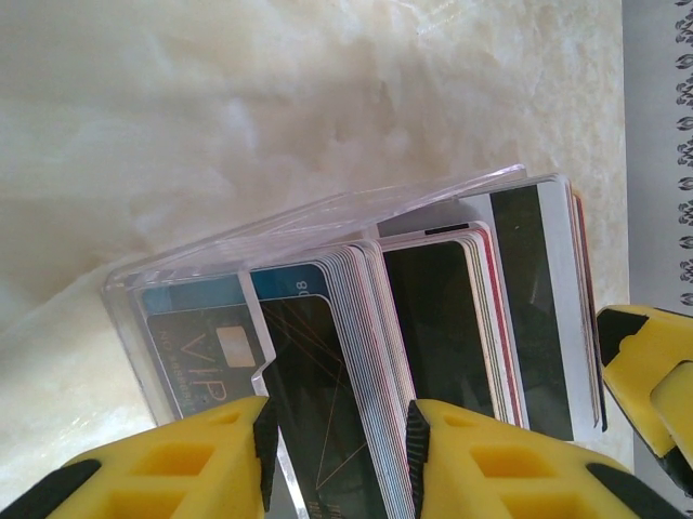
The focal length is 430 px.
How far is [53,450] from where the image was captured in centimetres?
10.7

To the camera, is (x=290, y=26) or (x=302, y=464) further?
(x=290, y=26)

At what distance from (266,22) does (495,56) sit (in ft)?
0.536

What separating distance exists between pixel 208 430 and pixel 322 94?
0.432ft

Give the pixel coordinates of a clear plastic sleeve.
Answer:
(325, 222)

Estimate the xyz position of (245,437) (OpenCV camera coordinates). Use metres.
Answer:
(-0.016, 0.029, 0.071)

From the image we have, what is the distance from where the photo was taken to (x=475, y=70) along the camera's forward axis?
0.237 m

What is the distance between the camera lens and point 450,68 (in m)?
0.222

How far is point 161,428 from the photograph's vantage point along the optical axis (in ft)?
0.243

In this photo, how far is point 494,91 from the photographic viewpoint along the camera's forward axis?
25.2 centimetres

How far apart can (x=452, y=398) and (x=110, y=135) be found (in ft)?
0.387

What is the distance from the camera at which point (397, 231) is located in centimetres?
12.9

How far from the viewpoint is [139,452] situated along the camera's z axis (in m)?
0.066

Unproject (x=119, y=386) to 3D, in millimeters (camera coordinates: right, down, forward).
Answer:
(-61, 34, 117)

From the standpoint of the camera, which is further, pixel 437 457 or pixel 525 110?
pixel 525 110

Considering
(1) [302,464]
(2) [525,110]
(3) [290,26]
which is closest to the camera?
(1) [302,464]

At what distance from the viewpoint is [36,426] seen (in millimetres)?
104

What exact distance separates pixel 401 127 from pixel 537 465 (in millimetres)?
160
